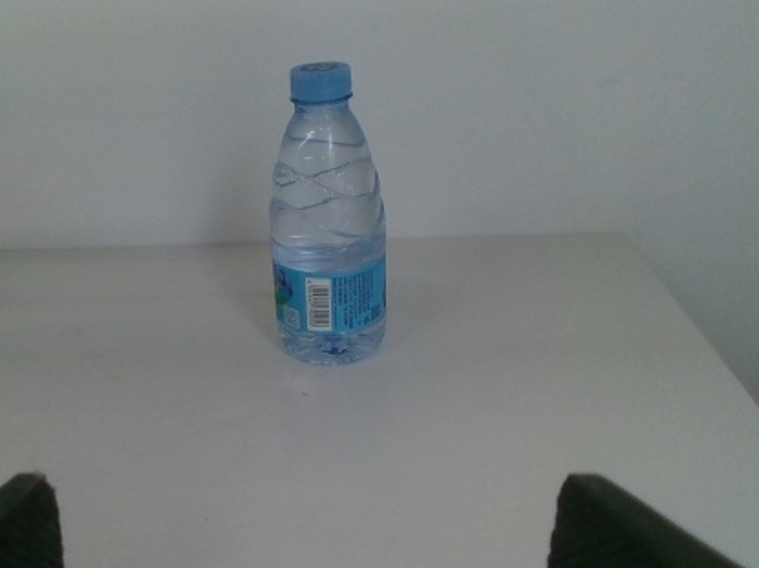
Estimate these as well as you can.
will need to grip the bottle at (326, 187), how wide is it Roughly 2.5 inches.
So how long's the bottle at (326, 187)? 6.7 inches end to end.
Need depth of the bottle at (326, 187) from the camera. Estimated at 17.5 inches.
